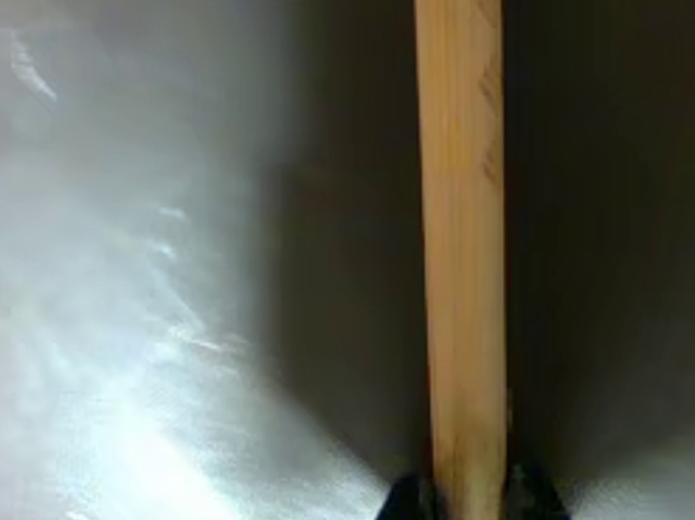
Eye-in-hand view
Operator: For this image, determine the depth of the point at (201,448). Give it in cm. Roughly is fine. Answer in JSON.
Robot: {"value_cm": 10}
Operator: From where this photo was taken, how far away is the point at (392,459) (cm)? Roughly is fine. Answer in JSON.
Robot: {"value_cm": 10}
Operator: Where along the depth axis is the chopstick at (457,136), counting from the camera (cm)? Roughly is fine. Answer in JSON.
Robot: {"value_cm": 8}
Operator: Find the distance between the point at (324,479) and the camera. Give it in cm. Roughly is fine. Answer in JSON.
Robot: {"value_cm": 10}
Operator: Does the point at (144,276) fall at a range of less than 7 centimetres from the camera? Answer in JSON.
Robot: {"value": false}
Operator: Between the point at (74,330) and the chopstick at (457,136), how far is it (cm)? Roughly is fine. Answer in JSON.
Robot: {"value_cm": 5}
